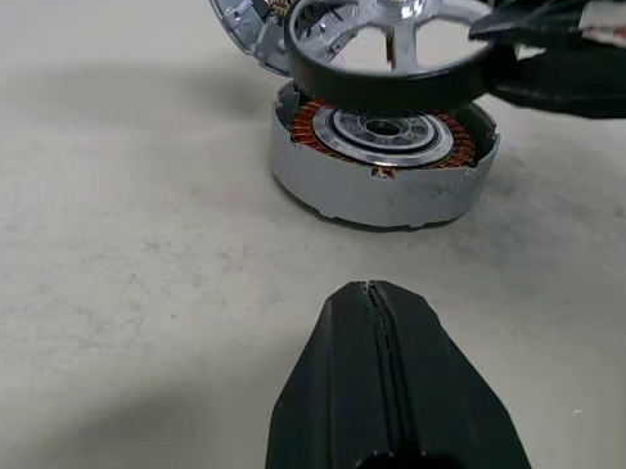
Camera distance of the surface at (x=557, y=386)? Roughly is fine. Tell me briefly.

Somewhere near 146 mm.

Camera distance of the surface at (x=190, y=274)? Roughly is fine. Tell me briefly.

Somewhere near 169 mm.

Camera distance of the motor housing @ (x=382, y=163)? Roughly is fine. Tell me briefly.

Somewhere near 193 mm.

